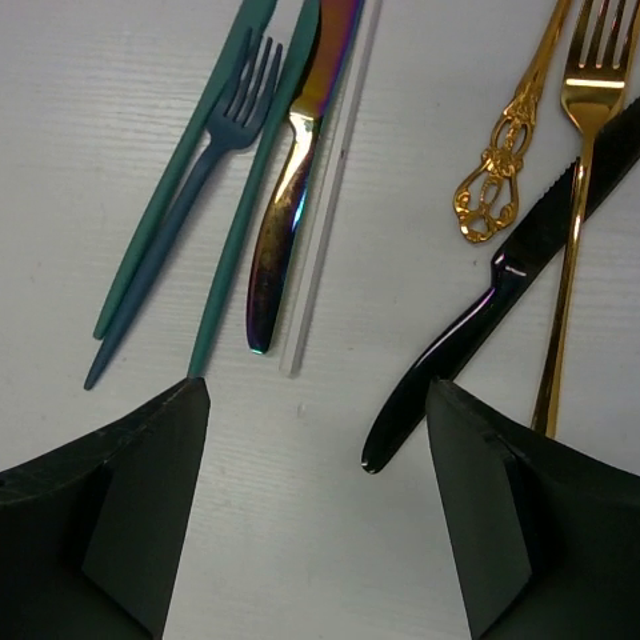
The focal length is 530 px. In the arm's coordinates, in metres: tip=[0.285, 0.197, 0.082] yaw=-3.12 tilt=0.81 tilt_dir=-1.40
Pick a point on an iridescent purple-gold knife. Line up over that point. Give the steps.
Iridescent purple-gold knife: at (338, 23)
Going straight down, the gripper lands at: (347, 355)
Gap right in the picture ≈ -0.003 m
Gap up in the picture ≈ 0.139 m
Picture right, in the arm's axes = (cos(yaw), sin(yaw)) = (cos(-3.12), sin(-3.12)) = (-1.000, -0.022)
Picture up, in the arm's axes = (-sin(yaw), cos(yaw)) = (0.022, -1.000)
Move = gap right · picture right + gap up · picture up = -0.003 · (-1.000, -0.022) + 0.139 · (0.022, -1.000) = (0.006, -0.139) m
Target = tip + move = (0.285, 0.197) + (0.006, -0.139) = (0.291, 0.058) m
Length of the move = √(0.006² + (-0.139)²) = 0.139 m
Already lined up (within 0.02 m)? 0.139 ≥ 0.02, so no
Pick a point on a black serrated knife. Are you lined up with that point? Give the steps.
Black serrated knife: at (536, 239)
Going straight down, the gripper lands at: (347, 355)
Gap right in the picture ≈ 0.076 m
Gap up in the picture ≈ 0.047 m
Picture right, in the arm's axes = (cos(yaw), sin(yaw)) = (cos(-3.12), sin(-3.12)) = (-1.000, -0.022)
Picture up, in the arm's axes = (-sin(yaw), cos(yaw)) = (0.022, -1.000)
Move = gap right · picture right + gap up · picture up = 0.076 · (-1.000, -0.022) + 0.047 · (0.022, -1.000) = (-0.075, -0.049) m
Target = tip + move = (0.285, 0.197) + (-0.075, -0.049) = (0.210, 0.148) m
Length of the move = √((-0.075)² + (-0.049)²) = 0.090 m
Lined up (within 0.02 m)? 0.090 ≥ 0.02, so no
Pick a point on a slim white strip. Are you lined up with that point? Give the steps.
Slim white strip: at (326, 206)
Going straight down, the gripper lands at: (347, 355)
Gap right in the picture ≈ -0.009 m
Gap up in the picture ≈ 0.063 m
Picture right, in the arm's axes = (cos(yaw), sin(yaw)) = (cos(-3.12), sin(-3.12)) = (-1.000, -0.022)
Picture up, in the arm's axes = (-sin(yaw), cos(yaw)) = (0.022, -1.000)
Move = gap right · picture right + gap up · picture up = -0.009 · (-1.000, -0.022) + 0.063 · (0.022, -1.000) = (0.010, -0.063) m
Target = tip + move = (0.285, 0.197) + (0.010, -0.063) = (0.295, 0.134) m
Length of the move = √(0.010² + (-0.063)²) = 0.064 m
Lined up (within 0.02 m)? 0.064 ≥ 0.02, so no
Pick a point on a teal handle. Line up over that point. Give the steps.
Teal handle: at (142, 239)
Going straight down, the gripper lands at: (347, 355)
Gap right in the picture ≈ -0.092 m
Gap up in the picture ≈ 0.052 m
Picture right, in the arm's axes = (cos(yaw), sin(yaw)) = (cos(-3.12), sin(-3.12)) = (-1.000, -0.022)
Picture up, in the arm's axes = (-sin(yaw), cos(yaw)) = (0.022, -1.000)
Move = gap right · picture right + gap up · picture up = -0.092 · (-1.000, -0.022) + 0.052 · (0.022, -1.000) = (0.093, -0.050) m
Target = tip + move = (0.285, 0.197) + (0.093, -0.050) = (0.378, 0.147) m
Length of the move = √(0.093² + (-0.050)²) = 0.106 m
Already lined up (within 0.02 m)? 0.106 ≥ 0.02, so no
